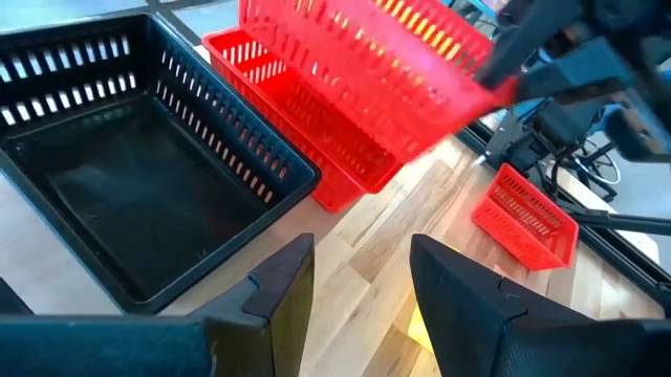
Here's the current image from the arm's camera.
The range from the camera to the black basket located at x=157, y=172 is eight inches.
